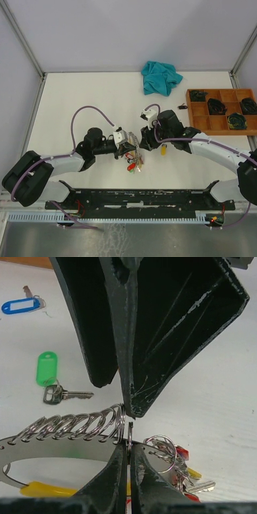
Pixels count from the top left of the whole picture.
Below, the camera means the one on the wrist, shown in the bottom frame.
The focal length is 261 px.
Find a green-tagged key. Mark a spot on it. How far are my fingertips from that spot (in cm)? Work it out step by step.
Where the fingertips would meet: at (128, 450), depth ≈ 14.9 cm
Green-tagged key: at (49, 369), depth ≈ 28.7 cm
Forward = object depth − fingertip depth = 28.7 − 14.9 = 13.8 cm
Right of the fingertips ≈ -9.0 cm
Down from the fingertips ≈ -7.1 cm
Straight-line distance = √(forward² + right² + down²) = √(13.8² + (-9.0)² + (-7.1)²) = 17.9 cm
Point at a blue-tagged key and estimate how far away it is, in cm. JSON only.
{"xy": [19, 306], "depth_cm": 33.4}
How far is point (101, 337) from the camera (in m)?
0.15
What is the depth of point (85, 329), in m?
0.14
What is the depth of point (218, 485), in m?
0.23
